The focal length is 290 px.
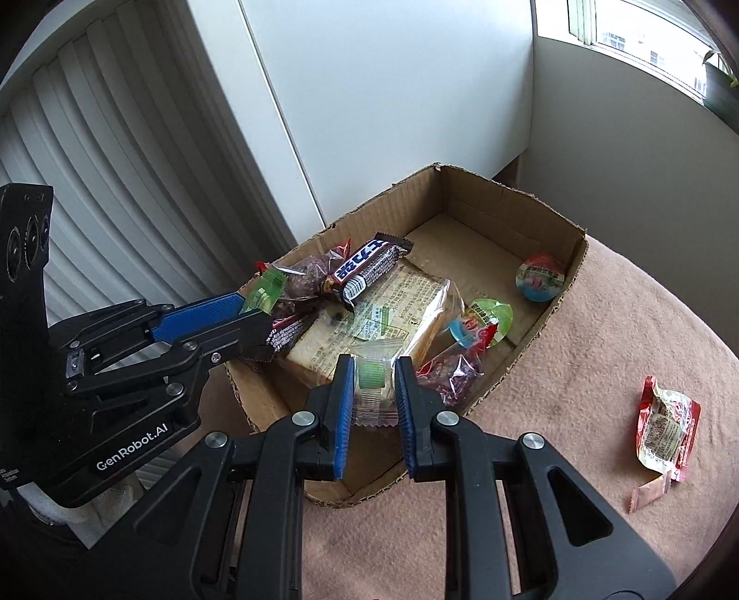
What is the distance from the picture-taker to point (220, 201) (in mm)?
322

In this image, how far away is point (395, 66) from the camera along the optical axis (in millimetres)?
242

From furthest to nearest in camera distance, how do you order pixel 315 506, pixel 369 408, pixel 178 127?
pixel 178 127
pixel 315 506
pixel 369 408

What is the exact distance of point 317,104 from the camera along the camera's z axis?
0.712 feet

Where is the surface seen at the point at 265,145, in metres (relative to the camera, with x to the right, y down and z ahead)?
(-0.087, -0.122, 0.203)

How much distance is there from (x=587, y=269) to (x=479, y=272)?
120 millimetres

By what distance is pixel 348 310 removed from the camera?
0.196 metres

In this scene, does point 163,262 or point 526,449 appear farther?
point 163,262

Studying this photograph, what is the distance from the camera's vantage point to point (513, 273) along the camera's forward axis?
236mm

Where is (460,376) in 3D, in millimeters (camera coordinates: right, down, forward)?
(51, 48, 150)

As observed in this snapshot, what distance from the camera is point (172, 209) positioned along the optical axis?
0.928ft

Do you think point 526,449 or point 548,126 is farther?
point 548,126

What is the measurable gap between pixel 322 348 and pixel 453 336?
92mm

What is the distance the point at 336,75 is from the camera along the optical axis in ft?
0.689

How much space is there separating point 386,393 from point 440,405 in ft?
0.117

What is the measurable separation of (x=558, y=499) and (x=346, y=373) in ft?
0.278

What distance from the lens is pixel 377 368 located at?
119mm

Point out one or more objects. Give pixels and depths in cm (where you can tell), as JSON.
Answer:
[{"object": "counter", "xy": [578, 369], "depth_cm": 17.4}, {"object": "cardboard box", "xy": [467, 194], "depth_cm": 25.8}, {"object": "clear sachet", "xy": [372, 388]}]
